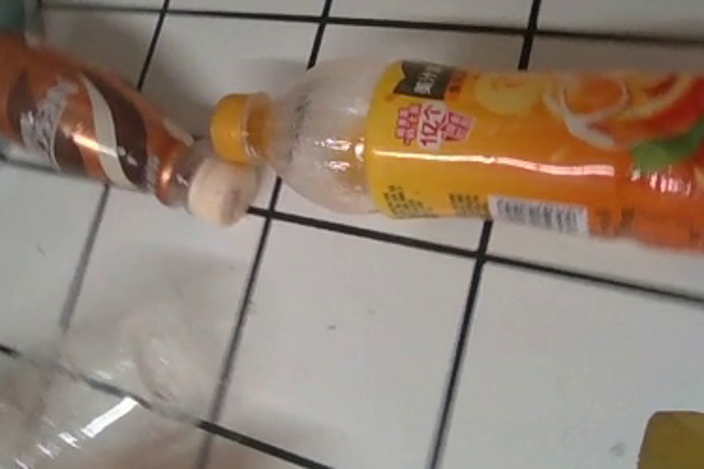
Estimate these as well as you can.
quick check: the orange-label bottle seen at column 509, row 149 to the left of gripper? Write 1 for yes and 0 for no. 0
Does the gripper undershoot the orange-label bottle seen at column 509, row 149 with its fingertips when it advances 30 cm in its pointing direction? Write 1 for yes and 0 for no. 0
